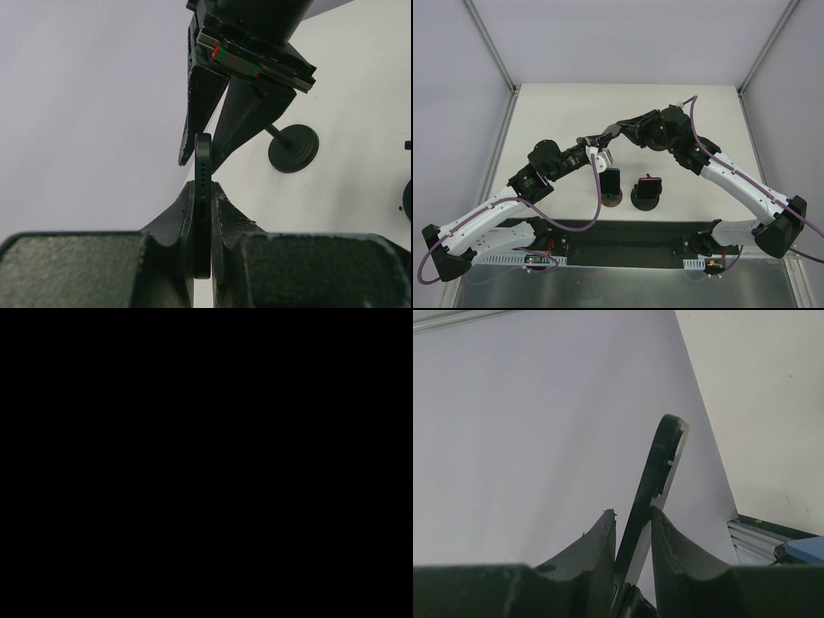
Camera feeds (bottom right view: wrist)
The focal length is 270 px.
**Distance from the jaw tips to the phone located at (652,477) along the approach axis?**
1.0 cm

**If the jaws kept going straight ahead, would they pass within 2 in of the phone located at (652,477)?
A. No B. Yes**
B

